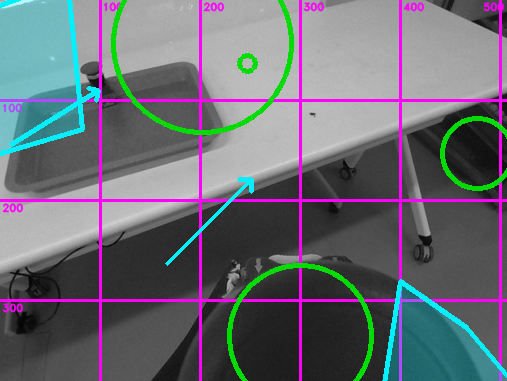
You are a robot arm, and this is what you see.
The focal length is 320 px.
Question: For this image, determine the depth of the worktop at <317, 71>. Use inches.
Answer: Approx. 26 inches

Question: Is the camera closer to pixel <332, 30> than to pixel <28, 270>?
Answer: No

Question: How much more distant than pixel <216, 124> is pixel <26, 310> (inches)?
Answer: Approx. 23 inches

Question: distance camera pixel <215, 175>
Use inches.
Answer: Approx. 19 inches

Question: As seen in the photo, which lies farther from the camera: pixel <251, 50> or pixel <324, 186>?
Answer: Pixel <324, 186>

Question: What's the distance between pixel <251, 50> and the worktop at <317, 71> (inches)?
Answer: Approx. 7 inches

